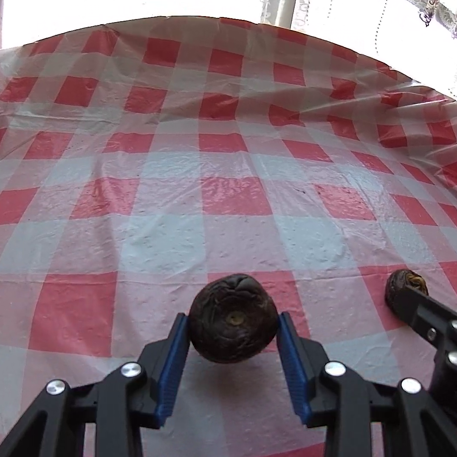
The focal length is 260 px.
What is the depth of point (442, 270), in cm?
19.7
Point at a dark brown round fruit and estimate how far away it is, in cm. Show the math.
Pixel: (231, 316)
Edges: (190, 340), (272, 299)
Size in the image = sqrt((272 - 190)^2 + (340 - 299)^2) = 92 px
True size ≈ 3.9 cm
Depth = focal length * true size / size in the image = 260 * 3.9 / 92 = 11.0 cm
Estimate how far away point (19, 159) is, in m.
0.22
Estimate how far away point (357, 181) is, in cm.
27.6
